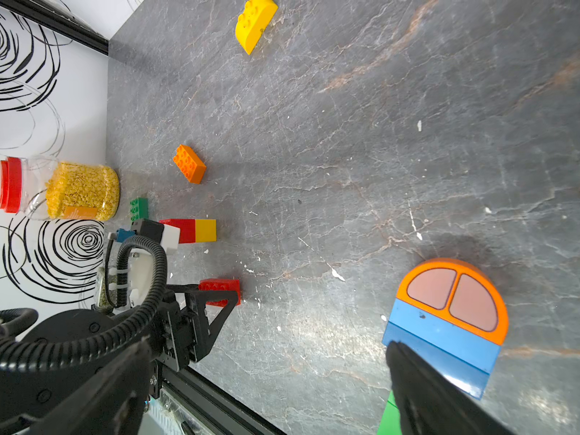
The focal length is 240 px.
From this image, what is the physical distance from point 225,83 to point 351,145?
0.758 feet

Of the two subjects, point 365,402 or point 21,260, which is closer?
point 365,402

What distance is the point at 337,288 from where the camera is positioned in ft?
0.858

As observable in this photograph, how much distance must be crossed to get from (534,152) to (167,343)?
13.41 inches

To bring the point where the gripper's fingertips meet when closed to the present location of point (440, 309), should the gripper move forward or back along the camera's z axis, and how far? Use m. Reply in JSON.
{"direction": "forward", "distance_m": 0.089}

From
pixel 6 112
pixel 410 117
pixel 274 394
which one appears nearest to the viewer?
pixel 410 117

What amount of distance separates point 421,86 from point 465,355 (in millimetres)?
199

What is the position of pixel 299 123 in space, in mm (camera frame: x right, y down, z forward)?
(10, -104, 291)

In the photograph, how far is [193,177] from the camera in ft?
1.252

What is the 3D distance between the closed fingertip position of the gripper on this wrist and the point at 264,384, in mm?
267

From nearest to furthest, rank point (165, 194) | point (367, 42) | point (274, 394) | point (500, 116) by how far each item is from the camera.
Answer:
point (500, 116) → point (367, 42) → point (274, 394) → point (165, 194)

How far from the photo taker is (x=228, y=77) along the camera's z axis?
0.363 metres

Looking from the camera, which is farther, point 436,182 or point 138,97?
point 138,97

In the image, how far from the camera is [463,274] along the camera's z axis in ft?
0.583

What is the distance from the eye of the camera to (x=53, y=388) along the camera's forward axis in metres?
0.130

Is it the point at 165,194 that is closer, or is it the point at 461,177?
the point at 461,177

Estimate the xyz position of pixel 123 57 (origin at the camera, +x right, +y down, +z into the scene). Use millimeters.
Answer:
(-428, -383, 587)

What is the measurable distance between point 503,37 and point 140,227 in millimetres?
352

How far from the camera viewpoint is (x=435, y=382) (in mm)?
75

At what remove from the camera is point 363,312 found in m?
0.247

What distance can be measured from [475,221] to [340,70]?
0.603 feet

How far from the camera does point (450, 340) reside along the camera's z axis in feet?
0.591

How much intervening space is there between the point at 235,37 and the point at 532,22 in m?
0.327

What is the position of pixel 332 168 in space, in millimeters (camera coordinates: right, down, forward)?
(44, -49, 267)

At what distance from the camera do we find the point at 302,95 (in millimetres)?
289

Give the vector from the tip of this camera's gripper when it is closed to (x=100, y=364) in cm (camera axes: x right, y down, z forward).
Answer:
(-11.5, 3.8, 5.2)

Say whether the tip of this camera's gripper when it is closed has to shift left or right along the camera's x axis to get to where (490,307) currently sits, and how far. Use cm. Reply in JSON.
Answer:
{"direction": "right", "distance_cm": 13.6}
